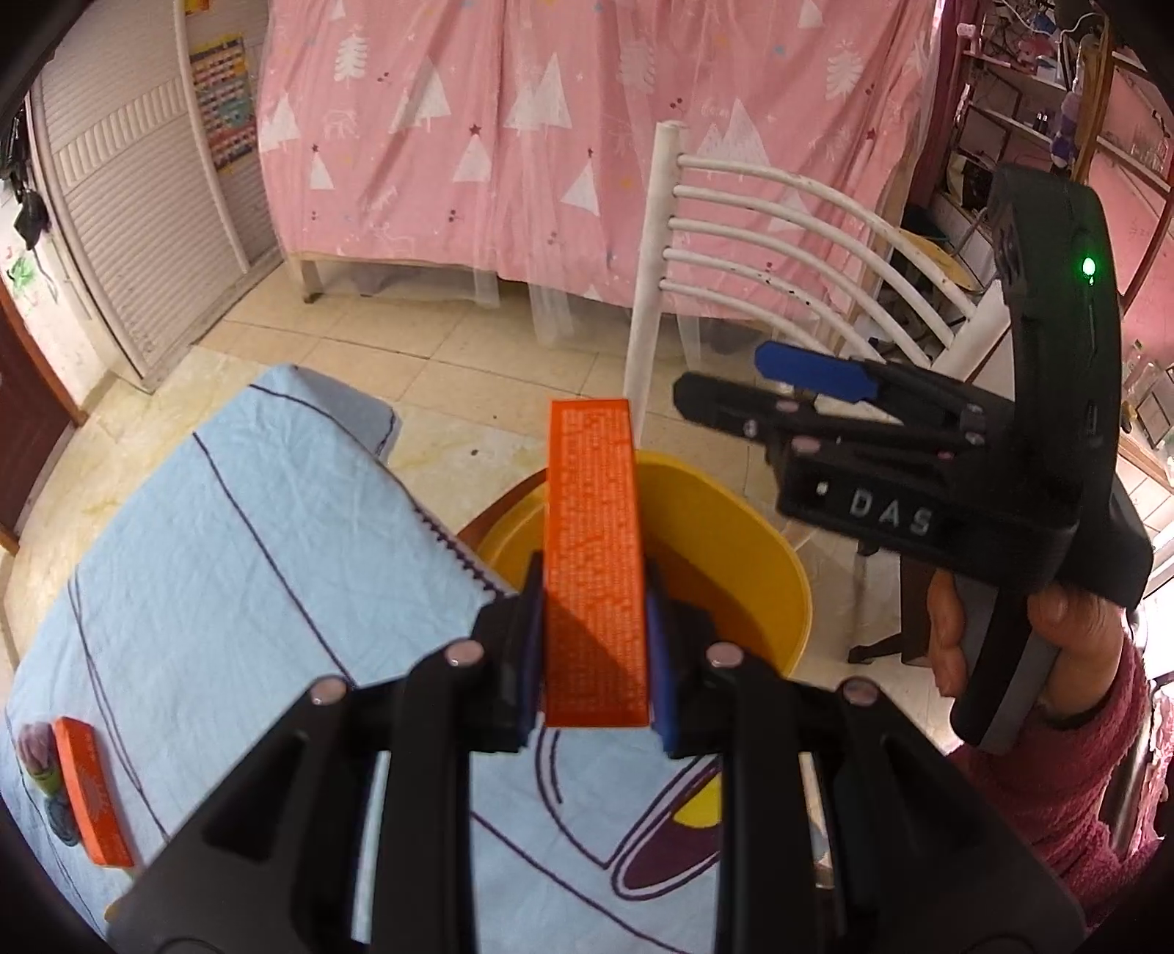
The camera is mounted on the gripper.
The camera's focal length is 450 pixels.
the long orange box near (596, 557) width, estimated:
2.4 centimeters
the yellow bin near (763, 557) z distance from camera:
33.9 centimeters
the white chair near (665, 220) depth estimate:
40.7 centimeters
